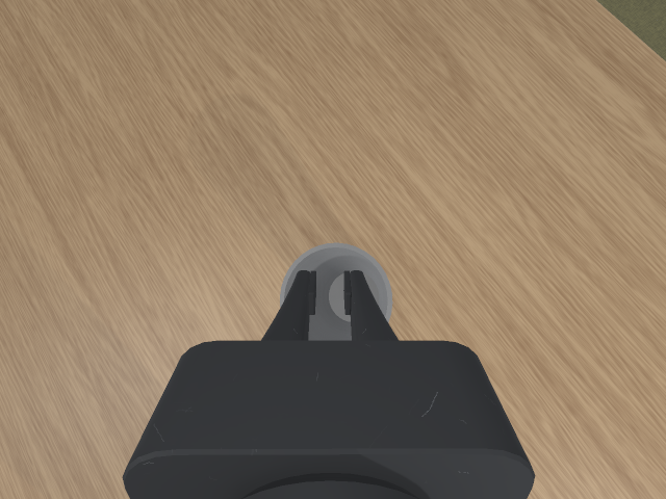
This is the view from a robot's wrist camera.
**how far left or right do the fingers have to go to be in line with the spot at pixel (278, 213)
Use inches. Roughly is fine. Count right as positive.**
-2

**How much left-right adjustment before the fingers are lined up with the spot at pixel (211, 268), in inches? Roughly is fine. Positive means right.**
-5

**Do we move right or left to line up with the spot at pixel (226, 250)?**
left

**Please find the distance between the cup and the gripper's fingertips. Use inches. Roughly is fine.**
6

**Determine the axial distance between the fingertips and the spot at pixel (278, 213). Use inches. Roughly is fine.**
7

